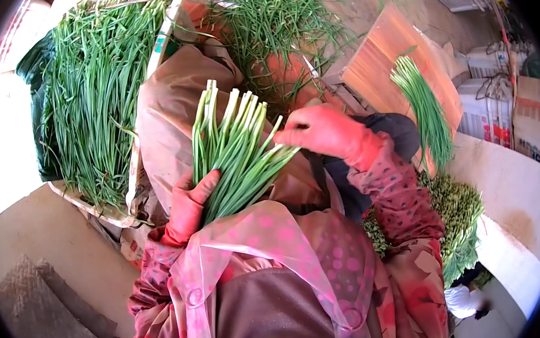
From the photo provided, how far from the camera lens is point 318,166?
428mm

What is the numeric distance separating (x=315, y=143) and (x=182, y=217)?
221mm

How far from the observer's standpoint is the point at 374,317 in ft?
0.43

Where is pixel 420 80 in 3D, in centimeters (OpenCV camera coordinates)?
(45.3, -27.0, 41.5)

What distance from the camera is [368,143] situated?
0.24 metres

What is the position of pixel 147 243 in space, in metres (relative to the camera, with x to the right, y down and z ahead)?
(-0.194, 0.117, 0.249)

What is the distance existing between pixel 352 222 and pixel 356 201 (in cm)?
19.1

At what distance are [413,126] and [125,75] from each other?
66.4cm

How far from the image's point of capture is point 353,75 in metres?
0.45

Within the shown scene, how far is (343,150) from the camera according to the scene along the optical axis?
24.6 cm

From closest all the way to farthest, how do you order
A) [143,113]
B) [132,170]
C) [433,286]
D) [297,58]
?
1. [433,286]
2. [143,113]
3. [132,170]
4. [297,58]

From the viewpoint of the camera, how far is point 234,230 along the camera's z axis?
0.597 feet

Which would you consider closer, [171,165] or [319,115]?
[319,115]

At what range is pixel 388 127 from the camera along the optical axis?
391mm

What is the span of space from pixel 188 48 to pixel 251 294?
555 millimetres

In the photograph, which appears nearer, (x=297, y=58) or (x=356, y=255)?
(x=356, y=255)

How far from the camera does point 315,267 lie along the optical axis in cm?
14.5

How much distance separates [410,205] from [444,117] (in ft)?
1.93

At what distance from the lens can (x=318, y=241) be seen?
0.22 metres

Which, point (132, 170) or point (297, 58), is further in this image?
point (297, 58)

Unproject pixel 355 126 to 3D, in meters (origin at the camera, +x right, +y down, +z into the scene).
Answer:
(0.113, -0.057, 0.238)

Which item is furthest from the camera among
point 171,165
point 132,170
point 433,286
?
point 132,170

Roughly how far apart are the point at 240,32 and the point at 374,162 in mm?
692
